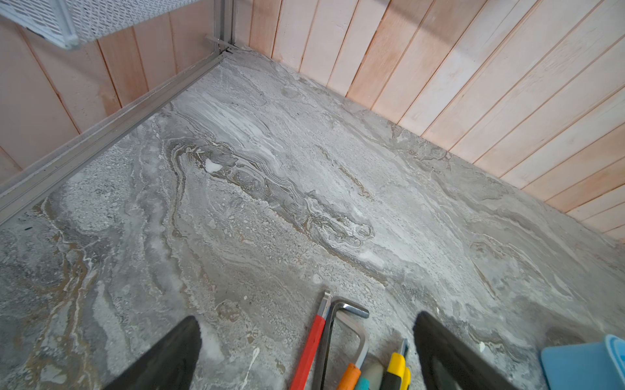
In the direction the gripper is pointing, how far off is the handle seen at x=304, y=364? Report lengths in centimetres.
4.9 cm

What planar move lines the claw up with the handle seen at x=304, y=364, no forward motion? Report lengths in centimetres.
0.0 cm left, then 11.7 cm down

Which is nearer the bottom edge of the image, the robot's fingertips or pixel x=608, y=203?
the robot's fingertips

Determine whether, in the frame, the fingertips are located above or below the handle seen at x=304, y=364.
above

